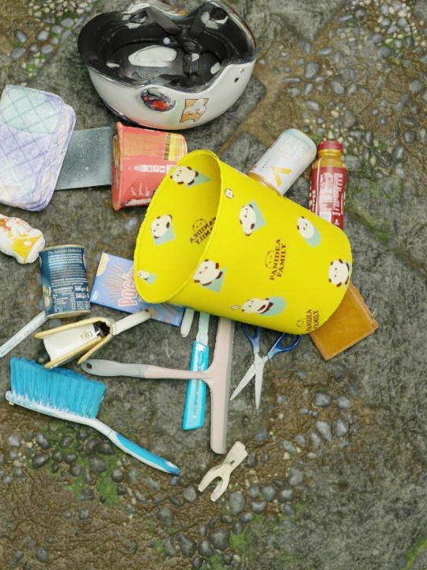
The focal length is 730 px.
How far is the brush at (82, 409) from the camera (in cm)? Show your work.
Edge pixels: (6, 392), (179, 470)
Physical size across the view ≈ 30.7 cm
Apparent size = √((179 − 6)² + (470 − 392)²) = 190 px
Depth = focal length × physical size ÷ apparent size = 730 × 30.7 ÷ 190 = 118.0 cm
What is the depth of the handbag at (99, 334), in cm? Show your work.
Edge pixels: (44, 345), (153, 314)
Physical size across the view ≈ 17.6 cm
Apparent size = √((153 − 44)² + (345 − 314)²) = 113 px
Depth = focal length × physical size ÷ apparent size = 730 × 17.6 ÷ 113 = 113.7 cm
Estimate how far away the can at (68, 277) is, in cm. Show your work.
Edge pixels: (59, 245), (68, 317)
Physical size across the view ≈ 11.8 cm
Apparent size = √((68 − 59)² + (317 − 245)²) = 73 px
Depth = focal length × physical size ÷ apparent size = 730 × 11.8 ÷ 73 = 118.0 cm
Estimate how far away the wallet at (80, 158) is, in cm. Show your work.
Edge pixels: (84, 129), (84, 187)
Physical size across the view ≈ 9.6 cm
Apparent size = 187 − 129 = 58 px
Depth = focal length × physical size ÷ apparent size = 730 × 9.6 ÷ 58 = 120.8 cm
